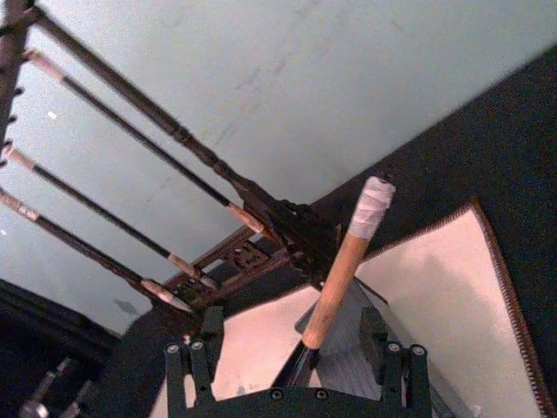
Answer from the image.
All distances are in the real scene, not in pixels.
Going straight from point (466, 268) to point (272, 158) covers 0.288 metres.
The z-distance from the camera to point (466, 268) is 0.237 metres.
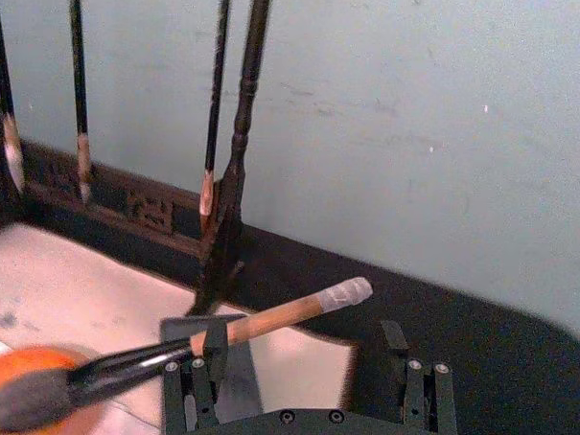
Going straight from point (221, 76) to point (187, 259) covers 0.214 metres.
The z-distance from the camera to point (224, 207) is 0.300 metres.
